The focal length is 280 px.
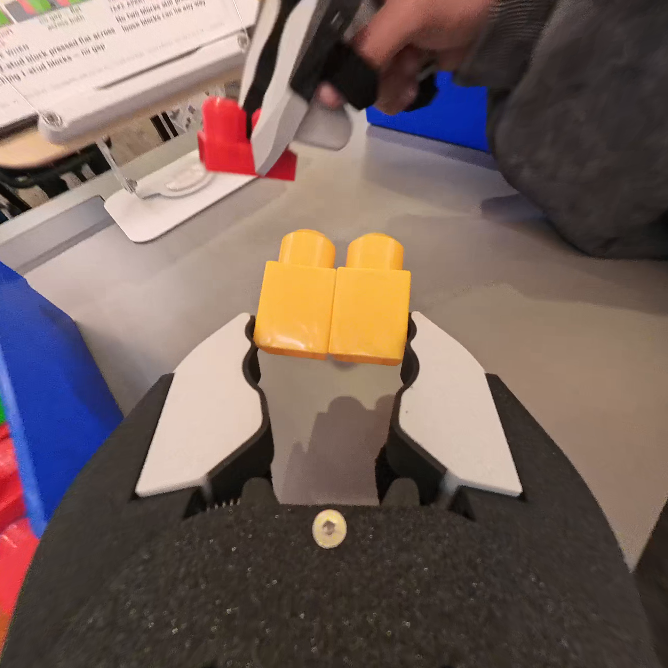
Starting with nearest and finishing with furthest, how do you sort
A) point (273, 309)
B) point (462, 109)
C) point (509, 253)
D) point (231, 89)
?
point (273, 309) < point (509, 253) < point (462, 109) < point (231, 89)

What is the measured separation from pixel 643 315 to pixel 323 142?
260 mm

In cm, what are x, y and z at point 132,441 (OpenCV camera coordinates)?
(-4.9, 2.6, 6.8)

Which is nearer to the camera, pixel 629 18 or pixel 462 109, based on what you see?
pixel 629 18

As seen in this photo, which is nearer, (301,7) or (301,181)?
(301,7)

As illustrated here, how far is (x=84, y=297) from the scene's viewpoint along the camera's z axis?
0.314 m

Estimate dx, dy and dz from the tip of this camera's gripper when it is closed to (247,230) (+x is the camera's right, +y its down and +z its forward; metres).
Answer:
(-0.102, -0.114, 0.191)

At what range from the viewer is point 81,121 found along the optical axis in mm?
239

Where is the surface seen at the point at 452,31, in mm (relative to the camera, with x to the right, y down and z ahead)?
(71, -181, 167)

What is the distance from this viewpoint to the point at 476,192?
1.003 ft

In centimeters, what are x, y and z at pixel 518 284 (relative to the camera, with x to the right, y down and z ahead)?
(15.4, -4.1, 23.4)

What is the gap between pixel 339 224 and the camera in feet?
1.030

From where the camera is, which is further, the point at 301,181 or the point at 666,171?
the point at 301,181

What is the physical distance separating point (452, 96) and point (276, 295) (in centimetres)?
36.5

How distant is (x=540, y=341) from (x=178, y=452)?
234 mm

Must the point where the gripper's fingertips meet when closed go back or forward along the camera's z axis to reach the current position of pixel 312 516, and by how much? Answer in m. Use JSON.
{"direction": "back", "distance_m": 0.093}

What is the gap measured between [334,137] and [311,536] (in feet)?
0.731

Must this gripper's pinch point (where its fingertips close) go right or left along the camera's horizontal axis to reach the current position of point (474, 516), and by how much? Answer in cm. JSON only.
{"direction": "right", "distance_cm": 2.8}

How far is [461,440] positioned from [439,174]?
13.97 inches

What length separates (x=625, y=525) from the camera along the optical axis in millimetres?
145

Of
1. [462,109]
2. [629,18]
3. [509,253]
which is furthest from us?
[462,109]

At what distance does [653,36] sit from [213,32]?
348mm

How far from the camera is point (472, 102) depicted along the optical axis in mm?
312

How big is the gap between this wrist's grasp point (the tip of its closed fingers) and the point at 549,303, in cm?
18.8

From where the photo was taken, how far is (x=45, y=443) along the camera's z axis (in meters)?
0.120

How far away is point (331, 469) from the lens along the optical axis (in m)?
0.181

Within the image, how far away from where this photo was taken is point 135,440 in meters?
0.068
